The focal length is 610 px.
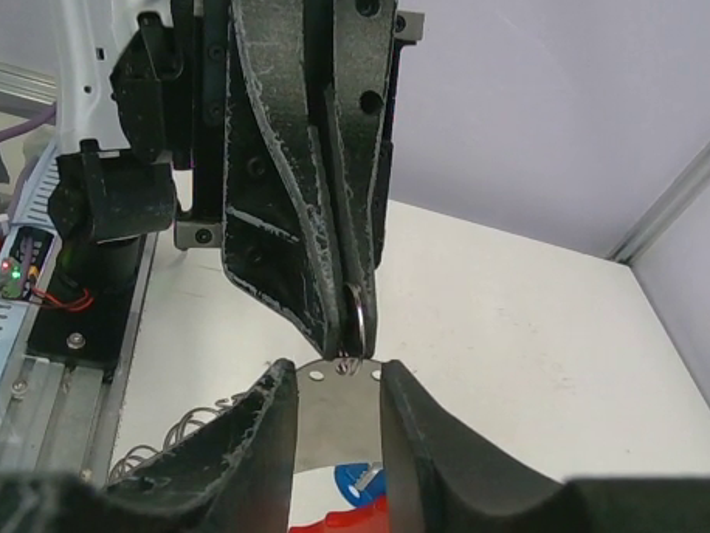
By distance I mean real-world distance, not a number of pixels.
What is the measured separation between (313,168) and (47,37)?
26.10 inches

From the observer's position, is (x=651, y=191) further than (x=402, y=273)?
Yes

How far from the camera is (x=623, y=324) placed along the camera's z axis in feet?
2.731

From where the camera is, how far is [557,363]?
2.341ft

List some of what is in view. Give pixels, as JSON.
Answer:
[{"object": "key", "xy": [365, 479]}]

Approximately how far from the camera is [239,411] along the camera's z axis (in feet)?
0.345

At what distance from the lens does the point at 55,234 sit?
1.850ft

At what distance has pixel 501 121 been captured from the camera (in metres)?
0.830

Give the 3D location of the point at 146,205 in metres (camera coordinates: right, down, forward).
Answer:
(-0.157, -0.046, 0.454)

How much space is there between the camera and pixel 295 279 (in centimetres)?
18.5

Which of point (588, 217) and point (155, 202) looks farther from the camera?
point (588, 217)

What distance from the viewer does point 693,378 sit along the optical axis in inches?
32.08

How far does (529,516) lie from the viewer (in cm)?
4.1

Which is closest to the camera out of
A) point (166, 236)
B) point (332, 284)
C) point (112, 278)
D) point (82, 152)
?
point (332, 284)

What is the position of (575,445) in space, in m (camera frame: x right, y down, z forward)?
(0.232, 0.189, 0.627)

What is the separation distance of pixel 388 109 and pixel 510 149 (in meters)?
0.681

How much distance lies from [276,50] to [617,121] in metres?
0.777

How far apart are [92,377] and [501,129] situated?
61.3 cm
